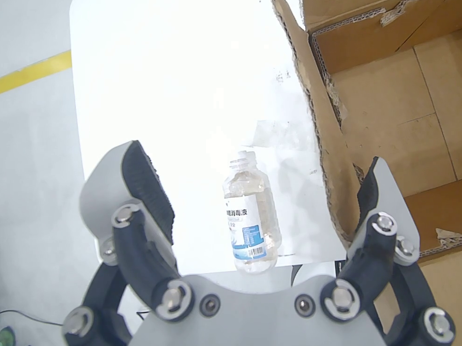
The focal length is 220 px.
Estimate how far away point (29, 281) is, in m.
1.165
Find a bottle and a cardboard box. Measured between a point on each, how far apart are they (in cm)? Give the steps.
Bottle: pixel (253, 223), depth ≈ 31.6 cm
Cardboard box: pixel (431, 55), depth ≈ 33.7 cm
Gap in the image plane ≈ 37.6 cm
Depth gap = 33.7 − 31.6 = 2.1 cm
Distance = √(gap in the image plane² + depth gap²) = √(37.6² + 2.1²) = 37.7 cm
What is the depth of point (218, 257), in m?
0.383
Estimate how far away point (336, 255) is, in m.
0.360
